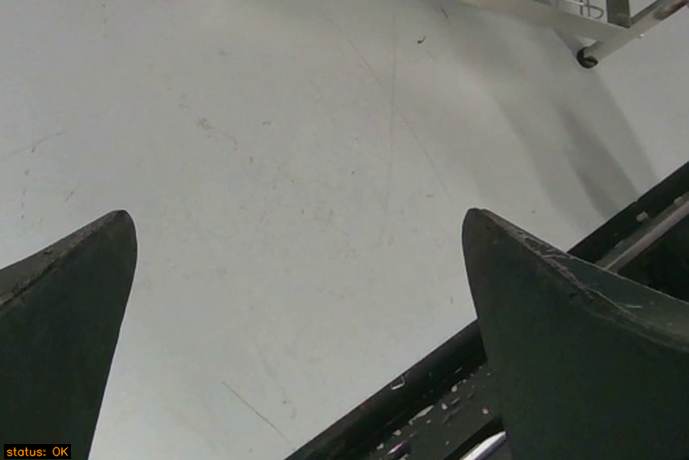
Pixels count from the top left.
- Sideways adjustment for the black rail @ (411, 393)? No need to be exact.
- Right by 10 centimeters
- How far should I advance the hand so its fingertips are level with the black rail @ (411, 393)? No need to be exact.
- About 7 centimeters
